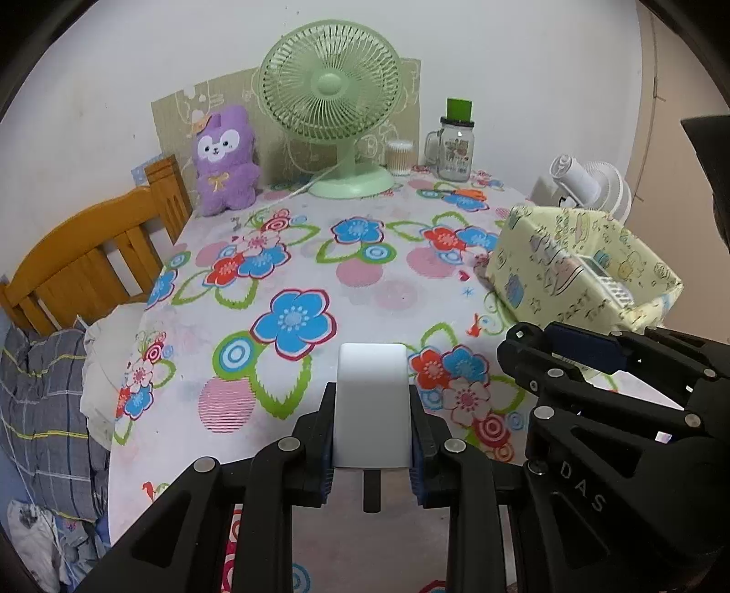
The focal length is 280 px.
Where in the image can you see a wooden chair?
(87, 256)

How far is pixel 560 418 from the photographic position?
68mm

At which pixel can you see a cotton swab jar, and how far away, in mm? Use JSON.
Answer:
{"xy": [400, 158], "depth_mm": 527}

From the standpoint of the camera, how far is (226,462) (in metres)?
0.17

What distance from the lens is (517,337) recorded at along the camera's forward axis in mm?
144

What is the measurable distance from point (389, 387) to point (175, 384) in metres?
0.23

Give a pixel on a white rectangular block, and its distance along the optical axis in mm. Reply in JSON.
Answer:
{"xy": [372, 402], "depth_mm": 91}

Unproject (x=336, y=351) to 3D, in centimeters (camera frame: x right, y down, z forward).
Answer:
(-2.8, 2.8, 24.4)

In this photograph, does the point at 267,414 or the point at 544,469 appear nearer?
the point at 544,469

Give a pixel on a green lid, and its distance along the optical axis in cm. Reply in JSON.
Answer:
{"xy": [459, 110], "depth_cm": 41.9}

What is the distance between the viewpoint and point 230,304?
0.950 ft

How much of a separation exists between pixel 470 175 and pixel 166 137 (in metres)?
0.70

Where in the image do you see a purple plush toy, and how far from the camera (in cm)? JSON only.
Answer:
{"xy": [224, 160], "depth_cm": 40.7}

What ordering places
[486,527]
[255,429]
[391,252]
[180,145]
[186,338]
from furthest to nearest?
[180,145], [391,252], [186,338], [255,429], [486,527]

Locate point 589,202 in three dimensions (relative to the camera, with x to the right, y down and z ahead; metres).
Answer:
(0.655, -0.344, 0.585)

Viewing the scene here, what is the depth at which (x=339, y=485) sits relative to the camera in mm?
166

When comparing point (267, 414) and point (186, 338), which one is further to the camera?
point (186, 338)

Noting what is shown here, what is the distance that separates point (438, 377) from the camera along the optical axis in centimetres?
22.2

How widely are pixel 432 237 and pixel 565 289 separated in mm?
220

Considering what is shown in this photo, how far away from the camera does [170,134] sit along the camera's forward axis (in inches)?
15.26

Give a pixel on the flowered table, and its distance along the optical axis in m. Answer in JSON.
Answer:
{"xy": [292, 256], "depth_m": 0.348}

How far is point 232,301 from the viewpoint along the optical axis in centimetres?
29.5

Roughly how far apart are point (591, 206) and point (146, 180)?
1.16 metres
